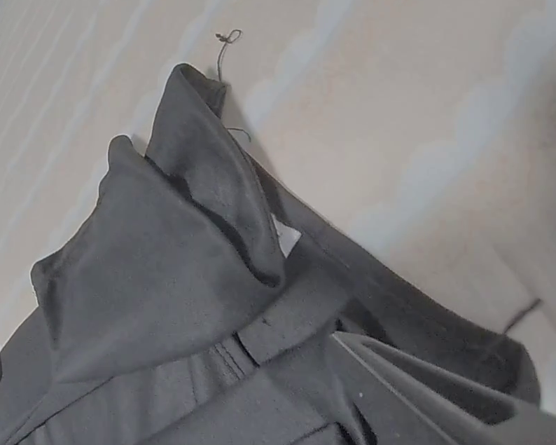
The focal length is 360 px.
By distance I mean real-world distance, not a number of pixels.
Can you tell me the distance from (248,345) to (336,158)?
0.09 metres

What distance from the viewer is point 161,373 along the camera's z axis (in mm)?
175

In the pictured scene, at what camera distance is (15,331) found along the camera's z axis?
0.26 metres

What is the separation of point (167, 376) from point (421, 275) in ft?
0.41

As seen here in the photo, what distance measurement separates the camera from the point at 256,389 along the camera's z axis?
0.14m

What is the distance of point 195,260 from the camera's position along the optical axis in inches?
6.17

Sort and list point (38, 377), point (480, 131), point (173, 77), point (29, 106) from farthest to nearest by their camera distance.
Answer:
point (29, 106) > point (38, 377) > point (173, 77) > point (480, 131)

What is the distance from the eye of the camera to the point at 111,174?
0.672 ft

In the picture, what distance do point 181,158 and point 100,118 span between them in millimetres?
121

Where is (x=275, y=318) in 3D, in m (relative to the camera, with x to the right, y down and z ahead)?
(0.000, 0.039, 0.151)

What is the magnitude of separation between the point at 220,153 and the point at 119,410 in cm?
15.7

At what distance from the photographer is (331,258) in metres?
0.14

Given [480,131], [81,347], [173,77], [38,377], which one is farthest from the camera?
[38,377]

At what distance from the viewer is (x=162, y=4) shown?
21.5cm

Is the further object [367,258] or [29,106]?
[29,106]

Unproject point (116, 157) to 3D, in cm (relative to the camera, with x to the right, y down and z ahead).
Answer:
(-9.5, -3.8, 20.0)

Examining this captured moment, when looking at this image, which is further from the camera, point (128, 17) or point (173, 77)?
point (128, 17)

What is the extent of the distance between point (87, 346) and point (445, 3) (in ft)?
0.80

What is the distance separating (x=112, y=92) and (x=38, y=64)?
21.8 centimetres

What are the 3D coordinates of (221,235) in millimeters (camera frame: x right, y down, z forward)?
(-22, 5, 148)

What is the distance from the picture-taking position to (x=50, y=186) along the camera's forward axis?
0.28m

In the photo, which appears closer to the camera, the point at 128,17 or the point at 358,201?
the point at 358,201

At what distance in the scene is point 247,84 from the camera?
0.557 ft
